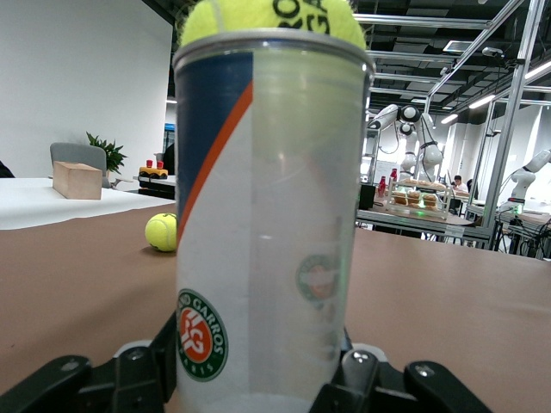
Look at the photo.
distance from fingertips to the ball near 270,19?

approximately 5.4 inches

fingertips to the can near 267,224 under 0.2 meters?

yes

